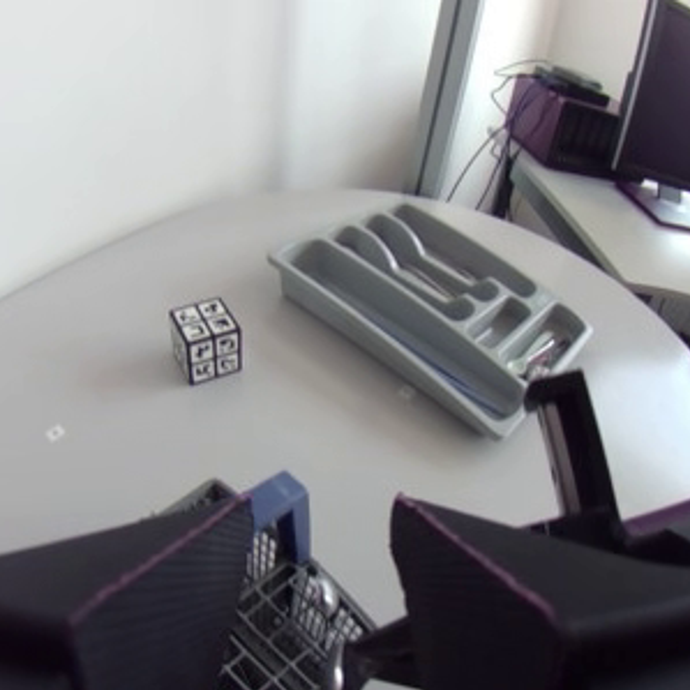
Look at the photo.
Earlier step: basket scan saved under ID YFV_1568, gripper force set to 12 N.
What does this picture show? It shows a robot gripper's view of a pale table with a grey cutlery tray, a black and white patterned cube and a mesh basket with a blue handle.
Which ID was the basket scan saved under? YFV_1568
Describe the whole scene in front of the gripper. A pale, rounded table holds a grey cutlery tray with several compartments and a cube with black and white markings. A dark mesh basket with a blue handle sits near the gripper's two dark fingers at the bottom. In the background there is a white wall and another desk with a monitor and a dark box with cables.
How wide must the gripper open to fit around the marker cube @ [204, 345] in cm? 7.2 centimeters
